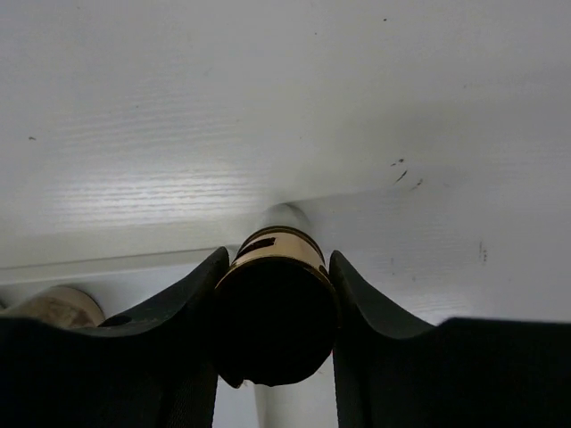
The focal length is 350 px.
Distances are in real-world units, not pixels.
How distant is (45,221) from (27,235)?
0.061ft

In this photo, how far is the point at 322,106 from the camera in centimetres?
25.9

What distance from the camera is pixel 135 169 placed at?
0.264 metres

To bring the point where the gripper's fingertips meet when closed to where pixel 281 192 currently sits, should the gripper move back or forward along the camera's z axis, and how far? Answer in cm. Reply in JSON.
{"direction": "forward", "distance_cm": 11.7}

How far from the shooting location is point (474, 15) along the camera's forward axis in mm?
252

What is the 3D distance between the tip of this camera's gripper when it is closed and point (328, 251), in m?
0.127

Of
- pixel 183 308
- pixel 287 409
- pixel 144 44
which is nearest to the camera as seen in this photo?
pixel 183 308

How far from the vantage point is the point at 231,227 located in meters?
0.269

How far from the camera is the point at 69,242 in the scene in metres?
0.270

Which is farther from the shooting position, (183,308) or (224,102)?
(224,102)

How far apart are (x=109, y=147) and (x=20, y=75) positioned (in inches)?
3.21

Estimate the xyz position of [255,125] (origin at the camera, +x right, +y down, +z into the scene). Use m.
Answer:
(-0.028, -0.064, 0.260)

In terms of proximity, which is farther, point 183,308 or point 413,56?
point 413,56

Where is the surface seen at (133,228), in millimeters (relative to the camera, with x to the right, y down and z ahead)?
(-123, 13, 269)

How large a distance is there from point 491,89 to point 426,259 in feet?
0.446

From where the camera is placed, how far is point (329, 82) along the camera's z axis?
0.257m

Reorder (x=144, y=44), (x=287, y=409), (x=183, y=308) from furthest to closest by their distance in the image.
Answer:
(x=287, y=409)
(x=144, y=44)
(x=183, y=308)

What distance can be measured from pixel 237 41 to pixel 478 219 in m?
0.226

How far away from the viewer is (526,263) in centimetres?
27.3

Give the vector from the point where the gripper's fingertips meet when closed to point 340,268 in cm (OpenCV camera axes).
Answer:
(2.2, 0.0, -3.2)

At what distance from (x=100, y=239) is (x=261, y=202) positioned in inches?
5.07

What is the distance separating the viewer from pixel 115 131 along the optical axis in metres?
0.260

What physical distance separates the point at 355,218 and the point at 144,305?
203mm

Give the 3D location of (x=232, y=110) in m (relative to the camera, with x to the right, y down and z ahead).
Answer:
(-0.045, -0.075, 0.259)

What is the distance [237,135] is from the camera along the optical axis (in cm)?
26.1

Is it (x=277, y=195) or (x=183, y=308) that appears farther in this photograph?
(x=277, y=195)

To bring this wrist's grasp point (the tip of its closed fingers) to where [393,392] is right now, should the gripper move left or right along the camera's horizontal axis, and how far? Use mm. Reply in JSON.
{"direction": "right", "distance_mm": 18}
